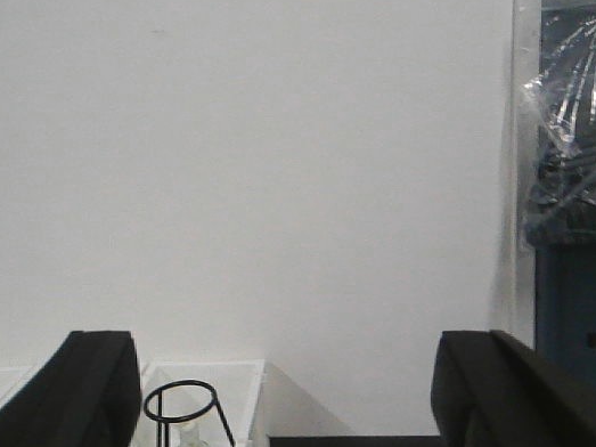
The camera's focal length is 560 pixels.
What's the camera depth reading for the spot at pixel (574, 192) in inches? Reply in plain English.
Answer:
Close to 23.1 inches.
Which one is deeper in the image, the spot at pixel (66, 355) or the spot at pixel (368, 72)? Reply in plain English.
Answer:
The spot at pixel (368, 72) is the more distant one.
Which is nearer to the camera, would you say: the plastic bag at (585, 91) or the spot at pixel (476, 438)? Reply in plain English.
Answer:
The spot at pixel (476, 438), by the look of it.
What's the camera depth reading for the spot at pixel (222, 214) in inches? Reply in plain English.
Answer:
I'd estimate 28.0 inches.
Please report the distance between the lens and the spot at pixel (579, 30). Measure in inches. Reply in plain English.
Answer:
It's roughly 24.6 inches from the lens.
how about the spot at pixel (536, 160), is it farther than 20 inches from the camera
Return a boolean.
Answer:
true
